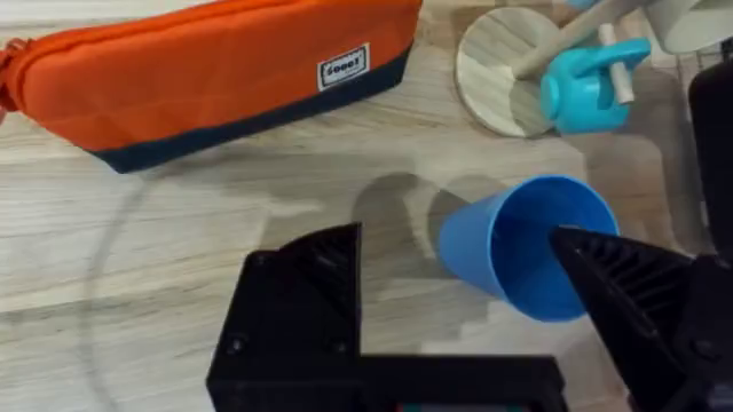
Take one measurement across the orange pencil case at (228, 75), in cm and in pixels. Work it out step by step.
Actual size ≈ 22.2 cm
Edges: (27, 114), (411, 40)
Size in the image = √((411 − 27)² + (114 − 40)²) = 391 px
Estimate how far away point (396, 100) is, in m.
0.31
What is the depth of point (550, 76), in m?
0.27
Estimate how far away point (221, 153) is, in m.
0.29
